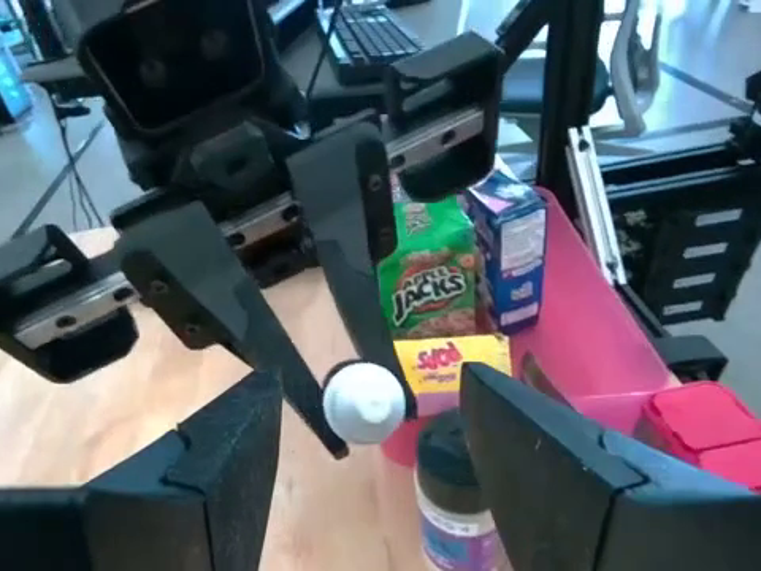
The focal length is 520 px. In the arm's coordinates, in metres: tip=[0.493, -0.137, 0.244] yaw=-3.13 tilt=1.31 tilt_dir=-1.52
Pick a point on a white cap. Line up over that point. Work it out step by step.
White cap: pixel (365, 395)
Where the gripper would land: (370, 392)
Error right in the picture ≈ -0.001 m
Error up in the picture ≈ -0.001 m
Picture right, in the arm's axes = (cos(yaw), sin(yaw)) = (cos(-3.13), sin(-3.13)) = (-1.000, -0.012)
Picture up, in the arm's axes = (-sin(yaw), cos(yaw)) = (0.012, -1.000)
Move = error right × picture right + error up × picture up = -0.001 × (-1.000, -0.012) + (-0.001) × (0.012, -1.000) = (0.001, 0.001) m
New position = tip + move = (0.493, -0.137) + (0.001, 0.001) = (0.494, -0.136) m
Length of the move = √(0.001² + 0.001²) = 0.001 m
Lined up before moving (within 0.02 m)? 0.001 < 0.02, so yes
